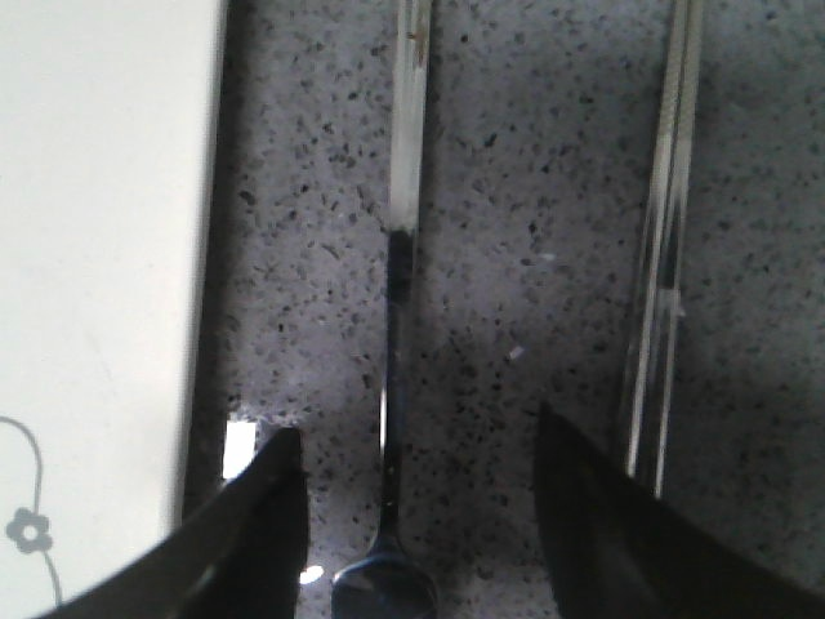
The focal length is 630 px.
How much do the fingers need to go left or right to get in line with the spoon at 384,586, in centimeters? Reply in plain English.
Just about 0.8cm to the left.
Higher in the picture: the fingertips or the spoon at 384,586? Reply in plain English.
The fingertips are higher in the picture.
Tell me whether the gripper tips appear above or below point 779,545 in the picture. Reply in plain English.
In the picture, the gripper tips are above point 779,545.
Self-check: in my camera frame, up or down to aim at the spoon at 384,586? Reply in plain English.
It has to go down to point at the spoon at 384,586.
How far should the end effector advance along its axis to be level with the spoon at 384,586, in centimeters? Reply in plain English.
Approximately 1.5cm.
